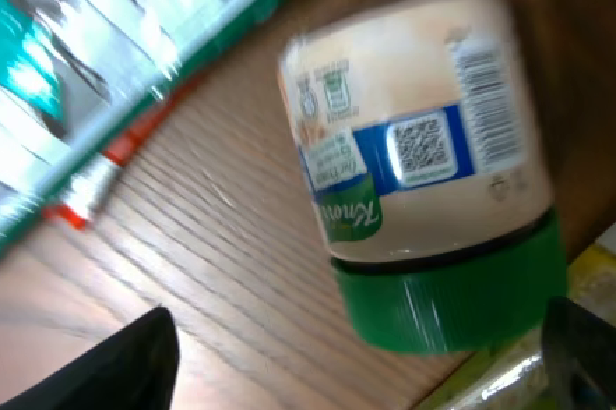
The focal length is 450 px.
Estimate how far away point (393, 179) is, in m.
0.10
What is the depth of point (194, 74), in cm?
14.5
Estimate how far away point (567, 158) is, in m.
0.17
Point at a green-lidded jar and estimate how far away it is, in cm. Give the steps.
Location: (416, 193)
Edges: (384, 8), (469, 349)
Apparent size = √((469 - 384)² + (349 - 8)²) = 351 px
Actual size ≈ 8.1 cm
Distance from the camera = focal length × actual size / apparent size = 450 × 8.1 / 351 = 10.4 cm
